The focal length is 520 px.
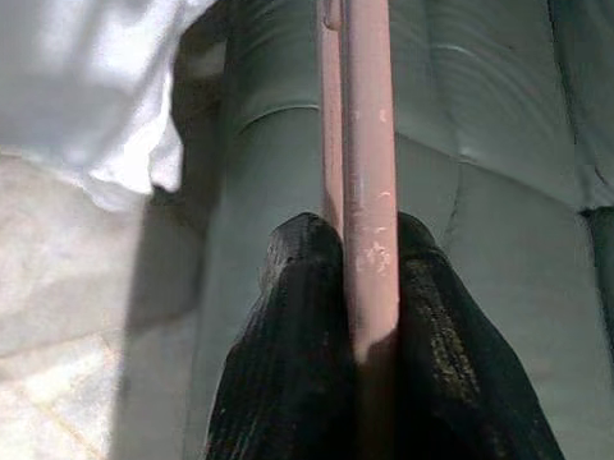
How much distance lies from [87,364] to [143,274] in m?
0.15

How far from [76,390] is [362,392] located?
0.77m

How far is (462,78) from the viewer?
63.5 cm

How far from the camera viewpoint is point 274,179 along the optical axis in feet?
1.57

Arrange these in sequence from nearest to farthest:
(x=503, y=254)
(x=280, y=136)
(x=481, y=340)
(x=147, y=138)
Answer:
1. (x=481, y=340)
2. (x=147, y=138)
3. (x=280, y=136)
4. (x=503, y=254)

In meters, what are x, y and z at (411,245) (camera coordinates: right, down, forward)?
(0.015, 0.002, 0.072)

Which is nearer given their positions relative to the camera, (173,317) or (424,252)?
(424,252)

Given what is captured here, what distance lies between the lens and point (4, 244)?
2.361ft

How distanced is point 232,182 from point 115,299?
0.37m

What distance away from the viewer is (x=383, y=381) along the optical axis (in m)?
0.06

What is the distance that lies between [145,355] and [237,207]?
39.4cm

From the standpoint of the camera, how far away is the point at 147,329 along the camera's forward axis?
31.08 inches

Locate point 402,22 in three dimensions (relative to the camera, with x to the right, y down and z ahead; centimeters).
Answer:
(11.0, -24.1, 58.0)

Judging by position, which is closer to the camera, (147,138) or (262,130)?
(147,138)

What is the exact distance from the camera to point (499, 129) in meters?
0.65

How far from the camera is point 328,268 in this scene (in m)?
0.07

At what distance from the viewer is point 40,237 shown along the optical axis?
2.440 feet

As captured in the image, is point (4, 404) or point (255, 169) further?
point (4, 404)

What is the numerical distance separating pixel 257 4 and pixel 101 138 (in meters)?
0.27

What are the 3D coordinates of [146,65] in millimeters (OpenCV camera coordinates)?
(-102, -104, 319)

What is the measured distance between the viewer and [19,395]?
27.28 inches

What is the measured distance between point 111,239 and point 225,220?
35.9cm

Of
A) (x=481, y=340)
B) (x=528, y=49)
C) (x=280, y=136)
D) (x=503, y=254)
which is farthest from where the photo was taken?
(x=528, y=49)
